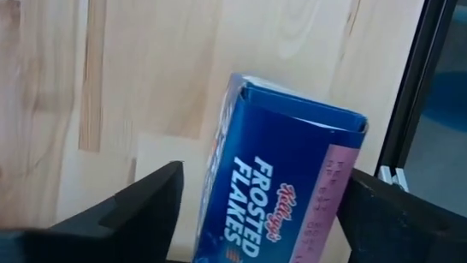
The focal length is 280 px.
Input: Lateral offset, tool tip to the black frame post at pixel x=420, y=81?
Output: 5.1in right.
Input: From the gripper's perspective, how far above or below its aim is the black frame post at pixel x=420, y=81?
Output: 0.7in up.
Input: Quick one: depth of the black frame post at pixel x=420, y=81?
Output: About 8.1in.
